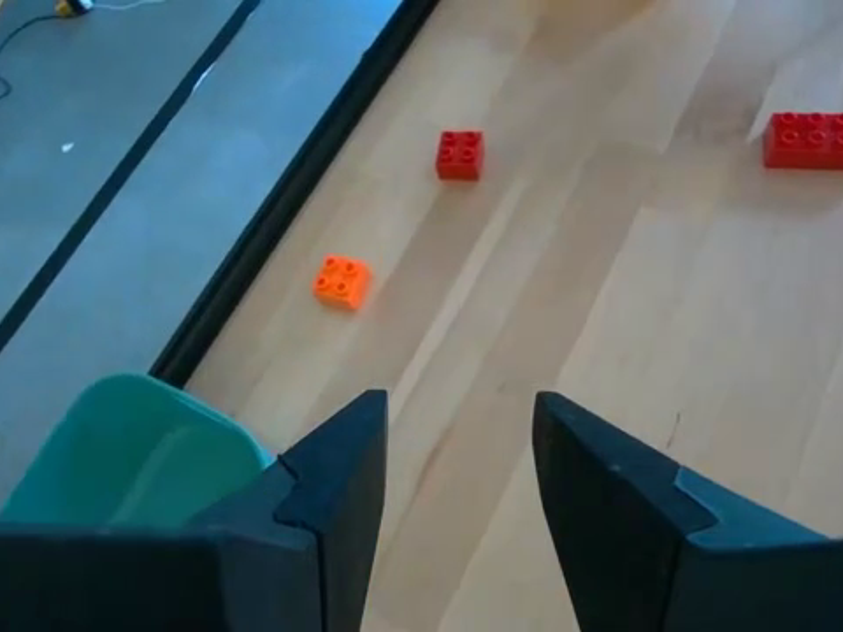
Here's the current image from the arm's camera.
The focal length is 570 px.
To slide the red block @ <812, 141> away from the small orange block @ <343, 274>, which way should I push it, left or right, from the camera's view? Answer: right
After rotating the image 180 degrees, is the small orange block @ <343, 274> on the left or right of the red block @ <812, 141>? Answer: right
